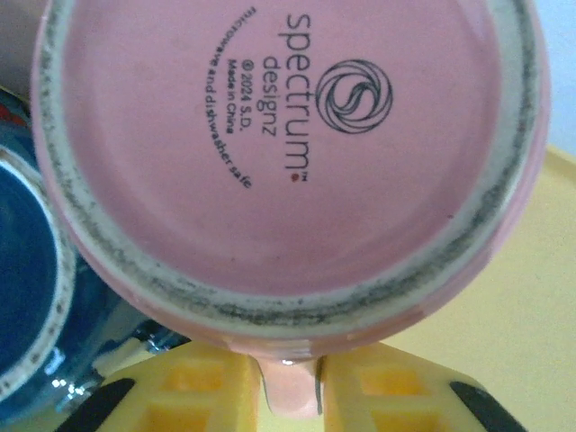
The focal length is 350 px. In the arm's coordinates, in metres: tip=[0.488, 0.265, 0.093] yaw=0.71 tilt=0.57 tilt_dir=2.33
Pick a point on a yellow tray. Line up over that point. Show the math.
Yellow tray: at (505, 333)
Spot straight below the gripper: (291, 342)
Gap right in the picture: about 0.095 m
Gap up in the picture: about -0.013 m (as if seen from straight overhead; perspective puts the point's pixel above the landing spot)
Picture right, in the arm's axes = (cos(yaw), sin(yaw)) = (cos(0.71), sin(0.71)) = (0.758, 0.652)
Picture up, in the arm's axes = (-sin(yaw), cos(yaw)) = (-0.652, 0.758)
Move = gap right * picture right + gap up * picture up = 0.095 * (0.758, 0.652) + (-0.013) * (-0.652, 0.758) = (0.080, 0.052) m
New position = tip + move = (0.488, 0.265) + (0.080, 0.052) = (0.568, 0.317) m
Distance to move = sqrt(0.080^2 + 0.052^2) = 0.095 m
Lined up already (within 0.02 m)? 0.095 >= 0.02, so no
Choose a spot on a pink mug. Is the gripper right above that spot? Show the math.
Pink mug: at (286, 175)
Spot straight below the gripper: (291, 342)
Gap right in the picture: about 0.000 m
Gap up in the picture: about 0.037 m
Picture right, in the arm's axes = (cos(yaw), sin(yaw)) = (cos(0.71), sin(0.71)) = (0.758, 0.652)
Picture up, in the arm's axes = (-sin(yaw), cos(yaw)) = (-0.652, 0.758)
Move = gap right * picture right + gap up * picture up = 0.000 * (0.758, 0.652) + 0.037 * (-0.652, 0.758) = (-0.024, 0.028) m
New position = tip + move = (0.488, 0.265) + (-0.024, 0.028) = (0.464, 0.293) m
Distance to move = sqrt((-0.024)^2 + 0.028^2) = 0.037 m
Lined up (within 0.02 m)? 0.037 >= 0.02, so no
